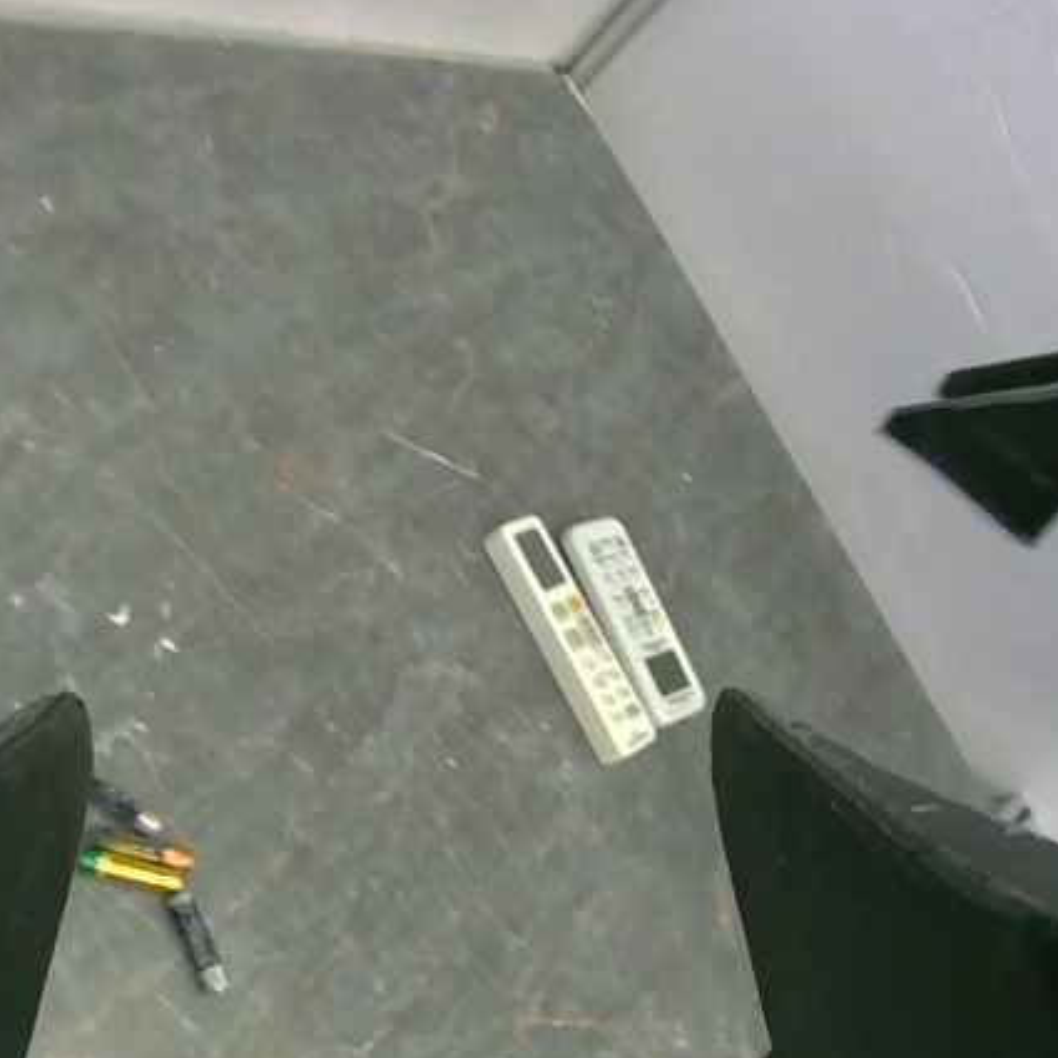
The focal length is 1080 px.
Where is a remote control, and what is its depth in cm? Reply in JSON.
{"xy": [521, 546], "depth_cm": 63.1}
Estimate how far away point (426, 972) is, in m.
0.501
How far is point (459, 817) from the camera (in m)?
0.546
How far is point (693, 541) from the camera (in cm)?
75.4
